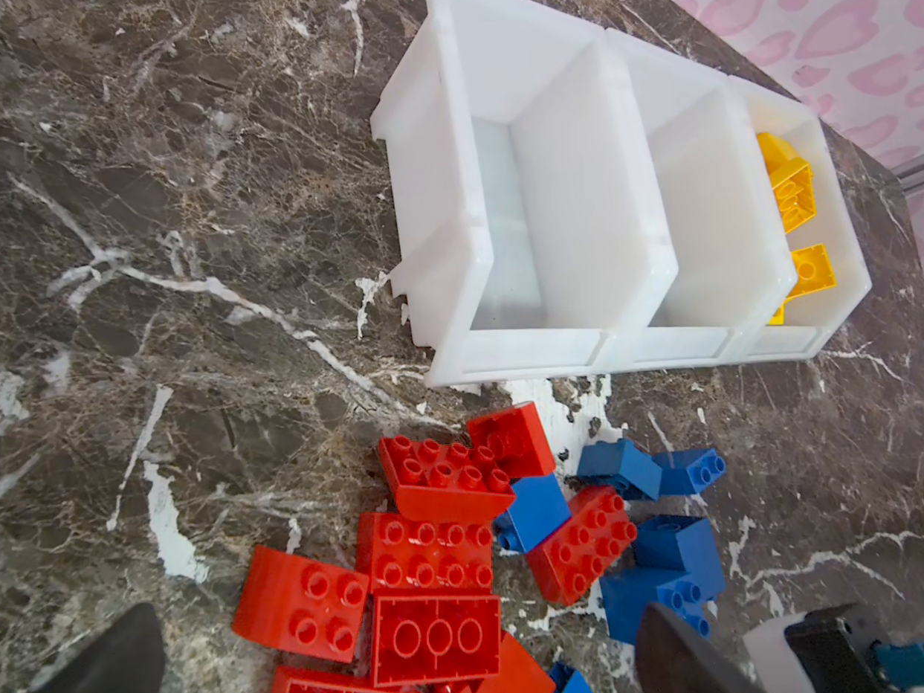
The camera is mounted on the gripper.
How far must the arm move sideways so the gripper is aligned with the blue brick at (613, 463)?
12.4 centimeters right
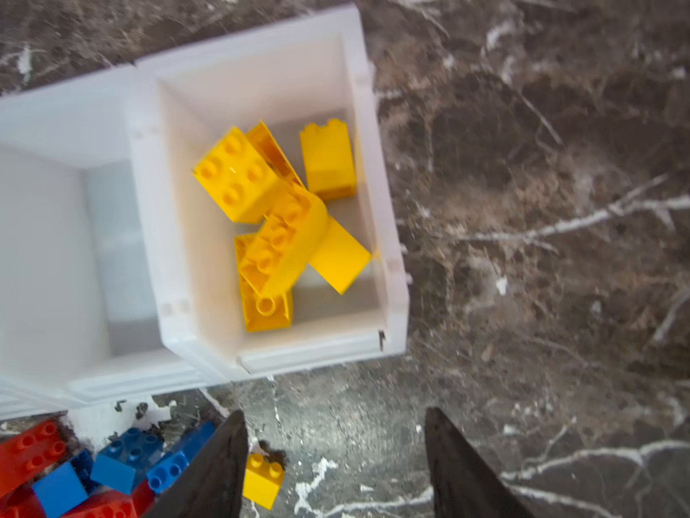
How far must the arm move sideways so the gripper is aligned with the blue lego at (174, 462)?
10.9 centimeters left
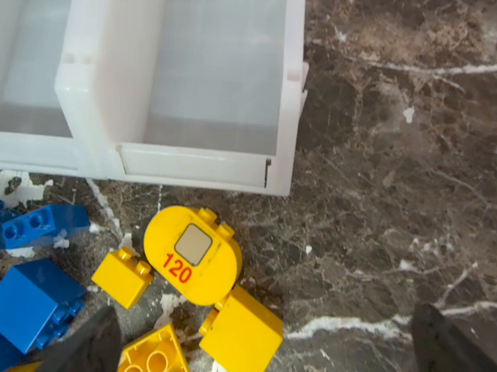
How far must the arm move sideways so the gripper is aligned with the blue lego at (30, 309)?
14.3 centimeters left
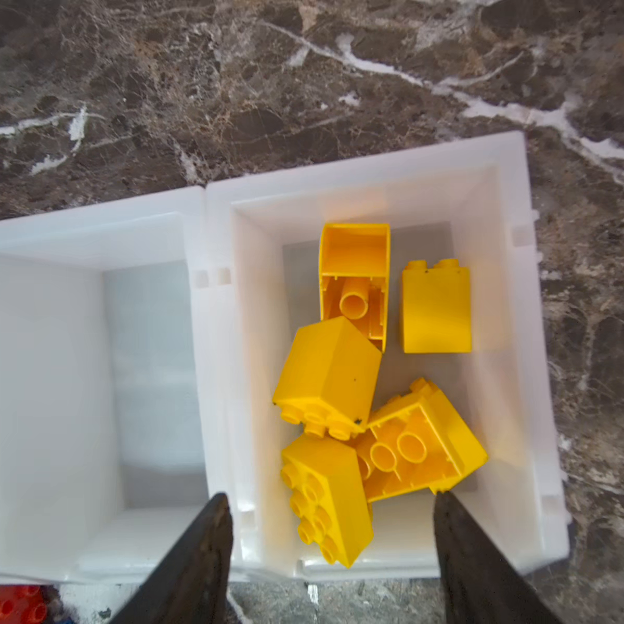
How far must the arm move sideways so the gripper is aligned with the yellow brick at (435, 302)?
5.0 centimeters right
